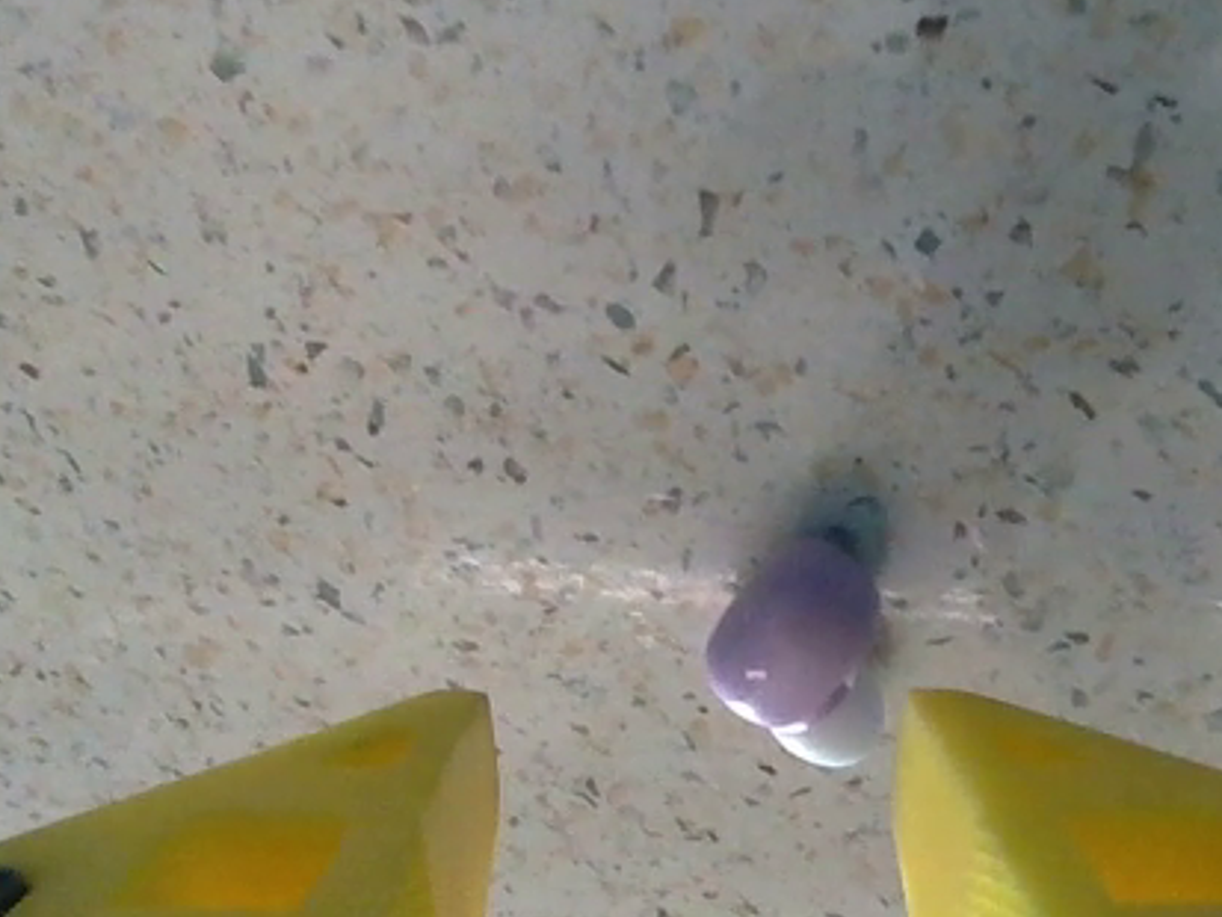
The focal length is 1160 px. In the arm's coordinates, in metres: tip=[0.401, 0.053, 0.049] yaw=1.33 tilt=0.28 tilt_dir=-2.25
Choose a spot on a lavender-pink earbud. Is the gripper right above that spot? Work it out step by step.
Lavender-pink earbud: at (797, 646)
Where the gripper would land: (770, 537)
Gap right in the image ~ 0.004 m
Gap up in the image ~ -0.008 m
Image right, in the arm's axes = (cos(yaw), sin(yaw)) = (cos(1.33), sin(1.33)) = (0.238, 0.971)
Image up, in the arm's axes = (-sin(yaw), cos(yaw)) = (-0.971, 0.238)
Move = gap right * image right + gap up * image up = 0.004 * (0.238, 0.971) + (-0.008) * (-0.971, 0.238) = (0.009, 0.002) m
Goal = tip + move = (0.401, 0.053) + (0.009, 0.002) = (0.410, 0.055) m
Distance to move = sqrt(0.009**2 + 0.002**2) = 0.009 m
Lined up (within 0.02 m)? 0.009 < 0.02, so yes
